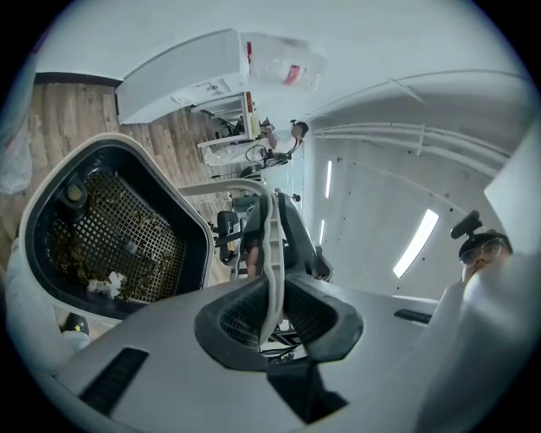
Estimate depth: point x=363, y=243.
(A) 4.9 ft
(B) 1.4 ft
(C) 2.7 ft
(D) 8.9 ft
(D)
If you stretched a string from point x=232, y=206 straight to point x=326, y=221, how long would it be?
(A) 19.2 ft
(B) 67.2 ft
(C) 35.9 ft
(D) 10.2 ft
(D)
the camera and point x=360, y=276 less than 20 ft apart?
(A) Yes
(B) No
(A)
What's the straight distance from point x=360, y=276 over to point x=266, y=154?
(A) 2.9 ft
(B) 11.9 ft
(C) 1.5 ft
(D) 5.9 ft
(B)
Has point x=232, y=206 got more than 20 ft of space between it and the camera?
(A) Yes
(B) No
(B)
